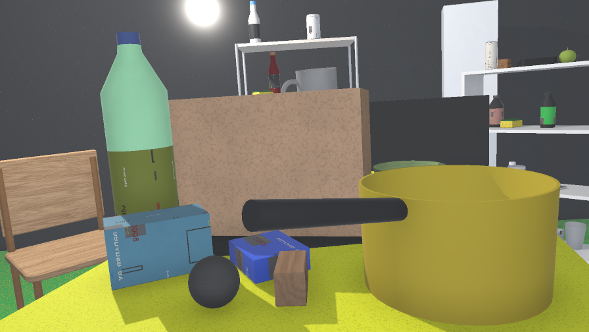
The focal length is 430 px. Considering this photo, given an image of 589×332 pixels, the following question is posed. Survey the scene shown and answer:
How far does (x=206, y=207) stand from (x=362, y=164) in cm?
25.8

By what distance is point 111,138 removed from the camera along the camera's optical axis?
0.569m

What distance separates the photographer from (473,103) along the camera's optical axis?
3.757 feet

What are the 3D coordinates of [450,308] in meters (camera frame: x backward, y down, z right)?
(-0.389, 0.129, 0.142)

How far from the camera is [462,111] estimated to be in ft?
3.790

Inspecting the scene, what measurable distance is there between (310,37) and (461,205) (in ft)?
6.121

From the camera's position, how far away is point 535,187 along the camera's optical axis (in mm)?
475

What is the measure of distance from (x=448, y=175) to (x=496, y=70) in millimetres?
1620

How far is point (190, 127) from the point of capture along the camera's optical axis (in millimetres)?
672

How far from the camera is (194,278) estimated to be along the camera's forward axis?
0.432 meters

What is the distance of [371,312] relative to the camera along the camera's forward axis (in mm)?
421

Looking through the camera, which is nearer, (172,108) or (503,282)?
(503,282)

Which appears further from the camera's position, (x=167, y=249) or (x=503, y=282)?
(x=167, y=249)

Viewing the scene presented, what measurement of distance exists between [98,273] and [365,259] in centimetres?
35.1

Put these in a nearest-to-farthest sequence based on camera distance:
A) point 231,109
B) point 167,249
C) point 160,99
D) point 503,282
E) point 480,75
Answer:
1. point 503,282
2. point 167,249
3. point 160,99
4. point 231,109
5. point 480,75

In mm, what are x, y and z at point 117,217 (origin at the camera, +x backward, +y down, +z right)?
(-552, 66, -227)

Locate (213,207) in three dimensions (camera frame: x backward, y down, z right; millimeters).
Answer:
(-686, 67, -130)

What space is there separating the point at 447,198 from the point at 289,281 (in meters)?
0.250

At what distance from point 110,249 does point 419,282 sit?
1.132ft

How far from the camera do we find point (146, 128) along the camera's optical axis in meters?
0.567

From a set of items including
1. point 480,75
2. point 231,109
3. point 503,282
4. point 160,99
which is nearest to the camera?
point 503,282

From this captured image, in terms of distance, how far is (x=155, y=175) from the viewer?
1.899 feet
